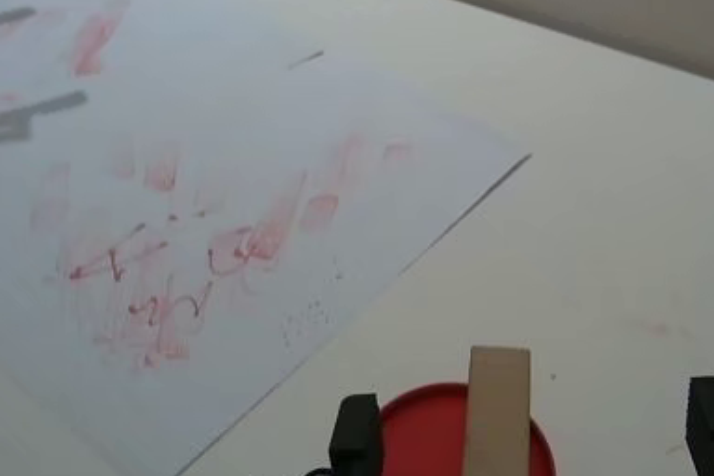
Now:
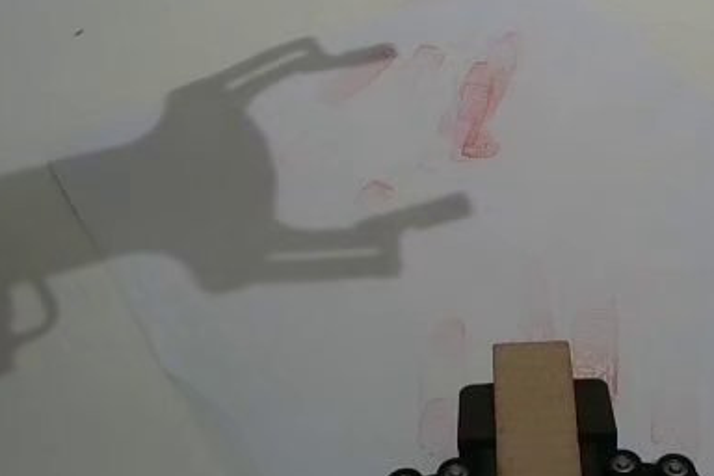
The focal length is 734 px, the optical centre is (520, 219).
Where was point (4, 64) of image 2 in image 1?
out of view
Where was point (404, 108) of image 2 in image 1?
[33, 48]
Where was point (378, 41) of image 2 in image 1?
[19, 6]
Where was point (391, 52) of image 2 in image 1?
[29, 12]
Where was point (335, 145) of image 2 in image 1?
out of view
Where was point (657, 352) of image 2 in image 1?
[204, 161]
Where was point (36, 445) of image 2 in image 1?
out of view
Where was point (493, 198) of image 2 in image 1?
[98, 93]
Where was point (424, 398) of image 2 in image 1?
[41, 203]
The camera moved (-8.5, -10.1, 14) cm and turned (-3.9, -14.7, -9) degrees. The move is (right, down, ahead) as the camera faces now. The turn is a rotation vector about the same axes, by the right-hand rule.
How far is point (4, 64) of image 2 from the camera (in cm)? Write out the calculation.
Same point in image 1: out of view, so can't triangulate
Depth by eye ≈ 27.4 cm
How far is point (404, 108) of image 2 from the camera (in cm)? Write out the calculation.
Same point in image 1: (33, 48)
Lens distortion: small
Corrected for the turn = (33, 48) rotated by (3.9, 14.7, 9) degrees = (294, -36)
Shift in y = -36 − 108 = -144 px
Pixels from centre = -36 − 219 = -255 px
Depth = (focal length × move down − pixels from centre × move ahead) ÷ shift = (734 × (-10.1) − (-255) × 14) ÷ (-144) = (-7413.4 − (-3570)) ÷ (-144) = -3843.4 ÷ (-144) = 26.7 cm
